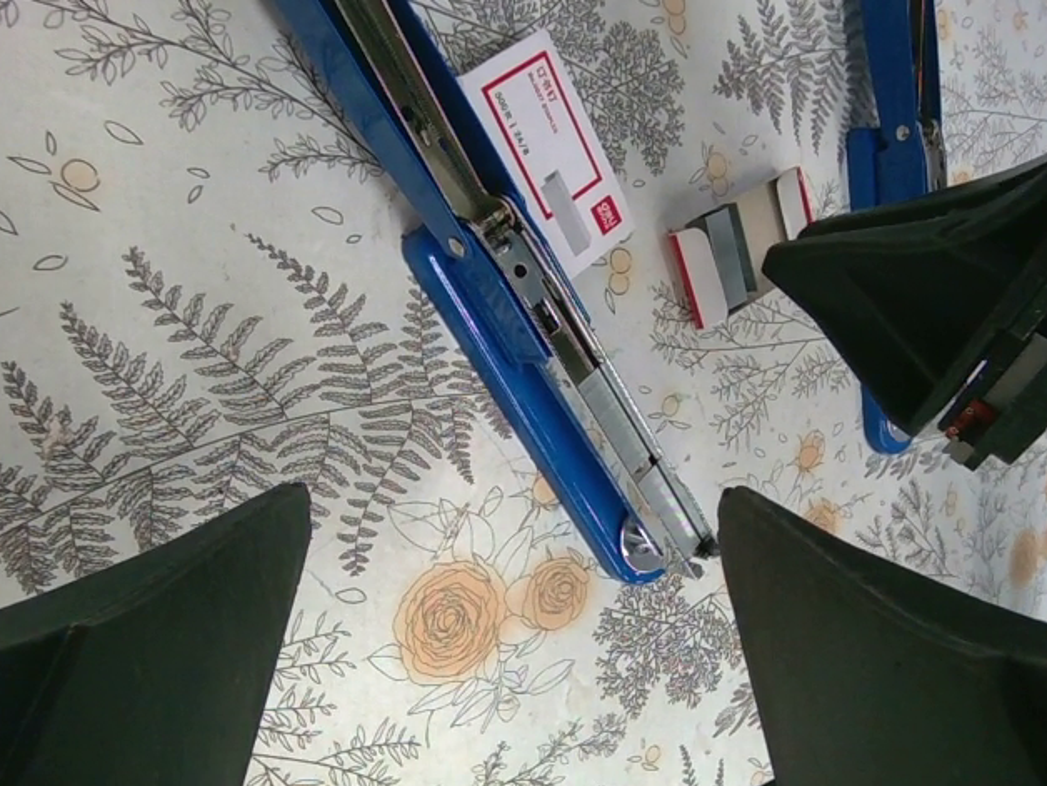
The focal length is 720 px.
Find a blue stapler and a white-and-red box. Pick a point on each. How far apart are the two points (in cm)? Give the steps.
Blue stapler: at (479, 257), depth: about 19.1 cm
White-and-red box: at (721, 246), depth: about 26.6 cm
Offset in the image plane: about 8.7 cm
Depth offset = 26.6 - 19.1 = 7.5 cm
Distance = sqrt(offset in the image plane^2 + depth offset^2) = sqrt(8.7^2 + 7.5^2) = 11.5 cm
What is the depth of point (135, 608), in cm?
8.3
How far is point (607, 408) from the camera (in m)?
0.219
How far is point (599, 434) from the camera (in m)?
0.220
